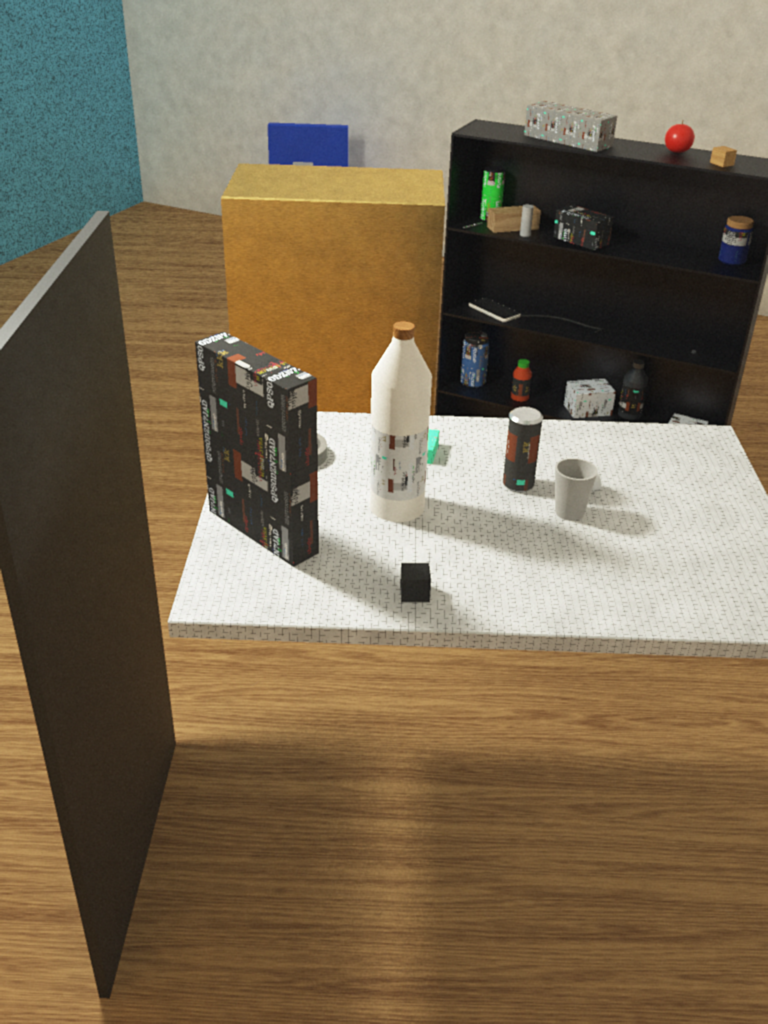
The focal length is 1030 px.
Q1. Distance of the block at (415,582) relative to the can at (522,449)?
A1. 0.34 m

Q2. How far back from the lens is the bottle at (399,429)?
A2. 1.52 m

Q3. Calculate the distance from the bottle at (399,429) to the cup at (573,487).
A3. 0.29 m

